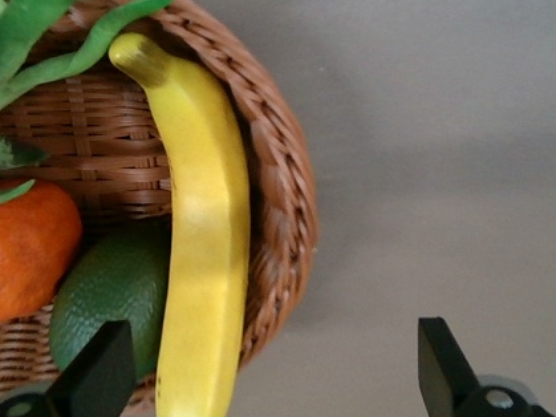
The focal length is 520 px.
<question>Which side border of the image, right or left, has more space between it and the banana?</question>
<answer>right</answer>
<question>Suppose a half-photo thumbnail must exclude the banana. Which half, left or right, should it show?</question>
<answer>right</answer>
